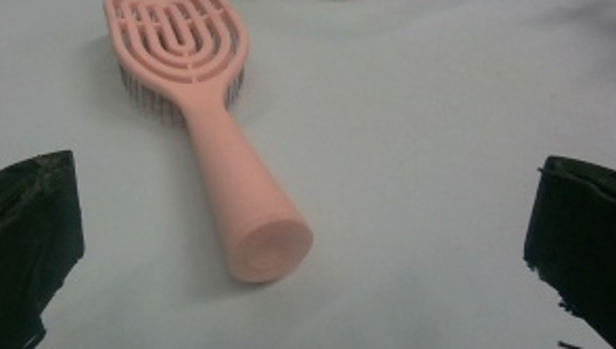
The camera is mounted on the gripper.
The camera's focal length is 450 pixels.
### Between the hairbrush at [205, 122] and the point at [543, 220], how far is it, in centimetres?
15.1 centimeters

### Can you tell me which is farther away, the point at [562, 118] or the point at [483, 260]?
the point at [562, 118]

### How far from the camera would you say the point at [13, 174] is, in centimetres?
7.0 centimeters

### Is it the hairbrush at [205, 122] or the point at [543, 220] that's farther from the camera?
the hairbrush at [205, 122]

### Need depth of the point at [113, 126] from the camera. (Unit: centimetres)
23.0 centimeters

